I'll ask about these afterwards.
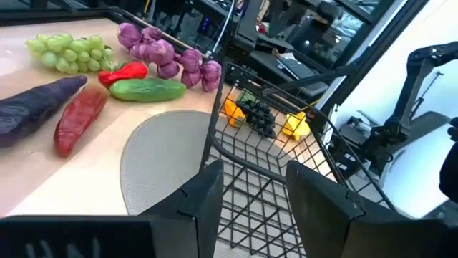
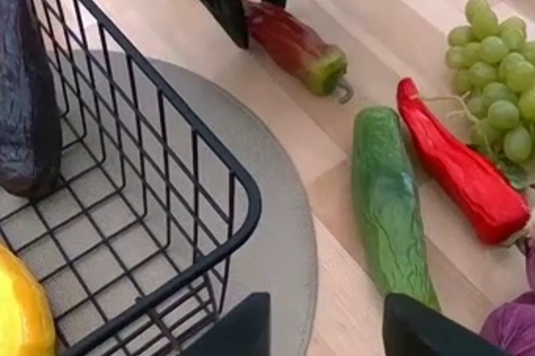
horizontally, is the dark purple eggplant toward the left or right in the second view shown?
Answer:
Left.
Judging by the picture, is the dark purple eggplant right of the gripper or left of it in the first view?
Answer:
Left.
